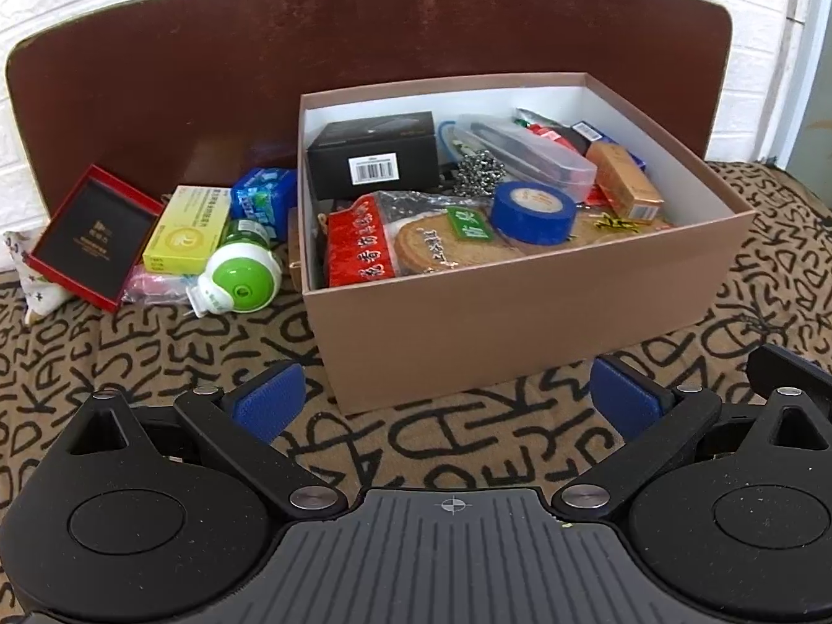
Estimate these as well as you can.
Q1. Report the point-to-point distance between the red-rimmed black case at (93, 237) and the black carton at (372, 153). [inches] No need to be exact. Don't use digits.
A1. Twelve inches

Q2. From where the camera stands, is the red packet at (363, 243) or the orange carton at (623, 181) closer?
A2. The red packet

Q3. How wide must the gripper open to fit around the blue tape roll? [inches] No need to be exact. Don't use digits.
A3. Two inches

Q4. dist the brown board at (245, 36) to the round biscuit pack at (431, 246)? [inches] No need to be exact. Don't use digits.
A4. Eleven inches

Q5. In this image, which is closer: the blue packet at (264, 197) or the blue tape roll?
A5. The blue tape roll

